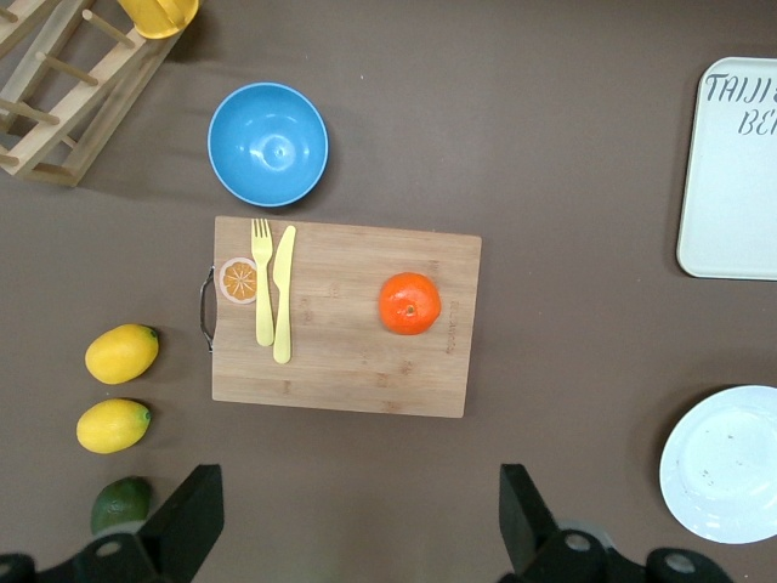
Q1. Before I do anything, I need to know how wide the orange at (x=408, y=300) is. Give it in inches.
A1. 2.8in

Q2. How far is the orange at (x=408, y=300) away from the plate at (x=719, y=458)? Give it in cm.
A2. 49.1cm

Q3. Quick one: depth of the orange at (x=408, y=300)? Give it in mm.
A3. 537mm

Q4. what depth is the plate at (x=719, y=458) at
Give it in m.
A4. 0.637m

